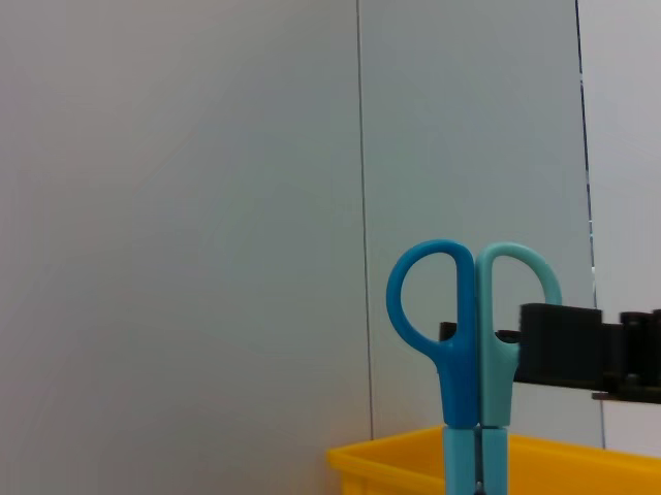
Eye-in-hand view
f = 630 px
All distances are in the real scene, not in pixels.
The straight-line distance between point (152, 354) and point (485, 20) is 50.5 centimeters.
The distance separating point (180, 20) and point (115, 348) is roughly 21.8 centimeters.
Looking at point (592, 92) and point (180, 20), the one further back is point (592, 92).
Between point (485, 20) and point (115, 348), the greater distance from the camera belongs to point (485, 20).
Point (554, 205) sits 73.6 centimeters from the camera.
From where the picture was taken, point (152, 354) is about 38.5 centimeters away.
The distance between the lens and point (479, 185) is 63.9 centimeters.
